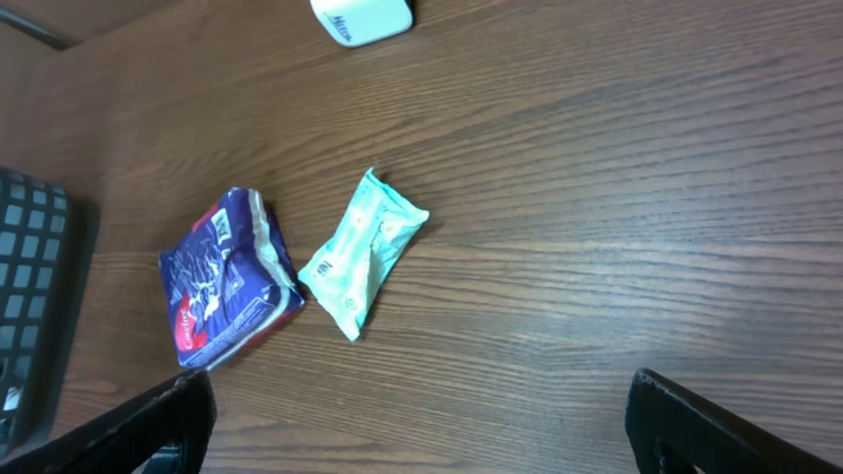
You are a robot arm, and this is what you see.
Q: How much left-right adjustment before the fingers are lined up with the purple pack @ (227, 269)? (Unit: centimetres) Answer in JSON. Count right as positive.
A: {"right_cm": -17.1}
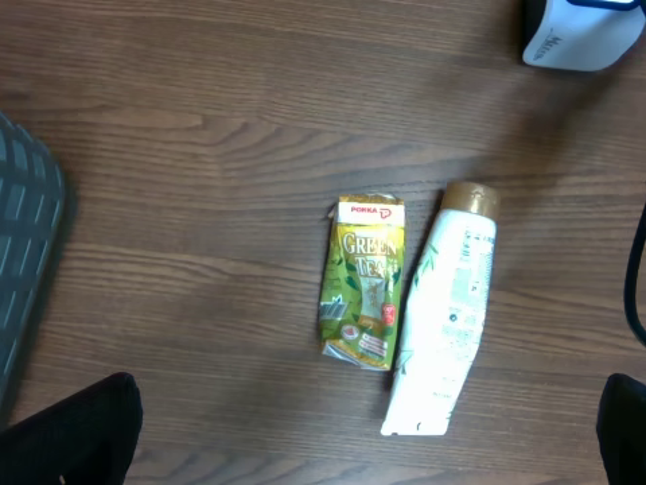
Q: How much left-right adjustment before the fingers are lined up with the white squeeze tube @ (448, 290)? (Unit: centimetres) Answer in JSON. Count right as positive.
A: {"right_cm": 6.9}
